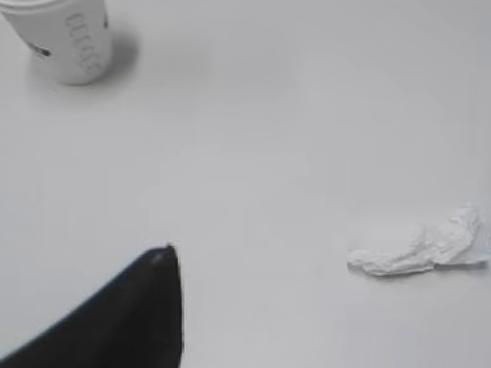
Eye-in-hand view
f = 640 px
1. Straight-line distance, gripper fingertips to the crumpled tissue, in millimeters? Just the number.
354
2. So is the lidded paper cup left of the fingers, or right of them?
left
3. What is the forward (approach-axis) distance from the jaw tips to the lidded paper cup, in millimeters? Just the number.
347
